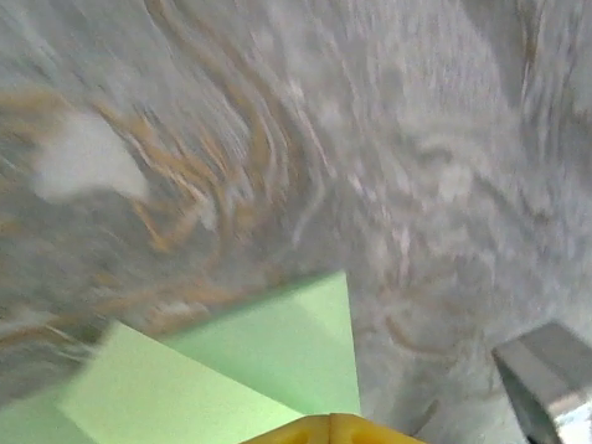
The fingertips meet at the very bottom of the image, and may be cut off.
**Is the target, the paper located at [240, 370], left or right of where the fingers are?**
left

**How far ahead of the fingertips, in the direction they point, is the paper located at [240, 370] (centimeters)?**
3.1

